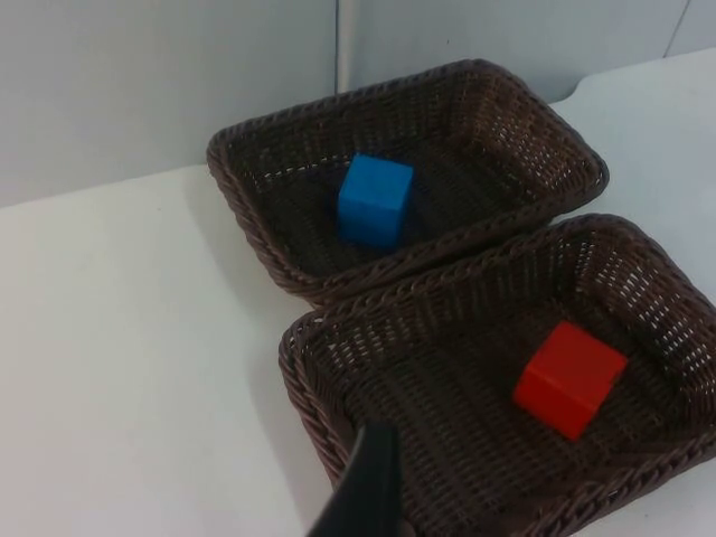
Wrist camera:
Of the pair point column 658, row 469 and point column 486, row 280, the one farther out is point column 486, row 280.
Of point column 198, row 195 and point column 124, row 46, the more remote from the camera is point column 198, row 195.
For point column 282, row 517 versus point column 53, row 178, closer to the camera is point column 282, row 517.
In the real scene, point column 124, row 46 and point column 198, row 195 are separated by 14.0 cm, point to point.
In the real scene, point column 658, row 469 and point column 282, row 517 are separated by 23.2 cm, point to point.
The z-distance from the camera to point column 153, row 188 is 61.9 cm.
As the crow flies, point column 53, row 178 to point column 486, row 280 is 37.5 cm.
